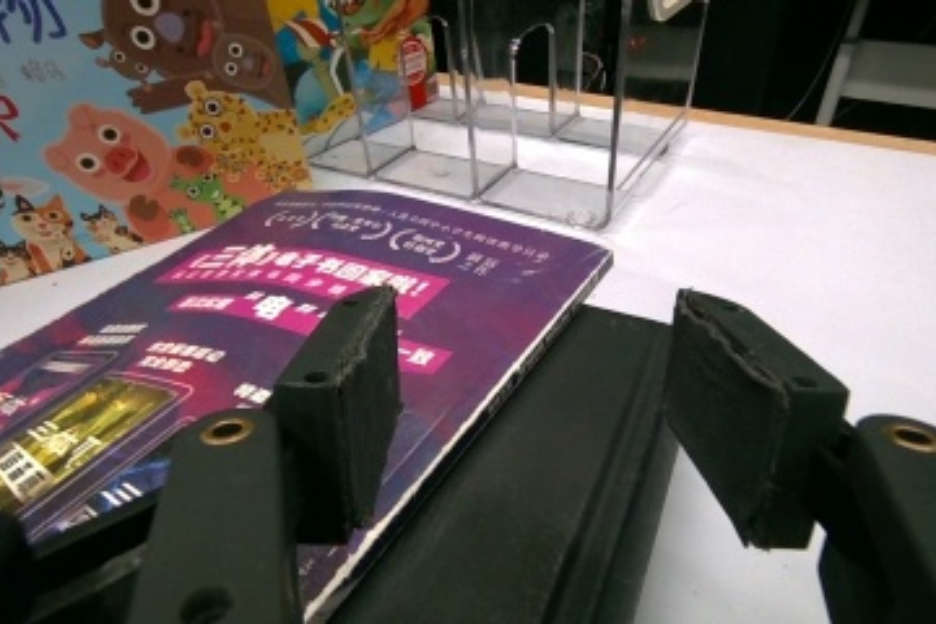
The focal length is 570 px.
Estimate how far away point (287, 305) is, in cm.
18.8
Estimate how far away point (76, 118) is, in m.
0.270
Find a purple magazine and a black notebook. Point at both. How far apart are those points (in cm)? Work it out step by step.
Purple magazine: at (261, 323), depth: about 18.1 cm
Black notebook: at (549, 479), depth: about 14.1 cm
Offset across the image: about 9.6 cm
Depth offset = 18.1 - 14.1 = 4.0 cm
Straight-line distance = sqrt(offset across the image^2 + depth offset^2) = sqrt(9.6^2 + 4.0^2) = 10.4 cm
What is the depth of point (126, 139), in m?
0.287
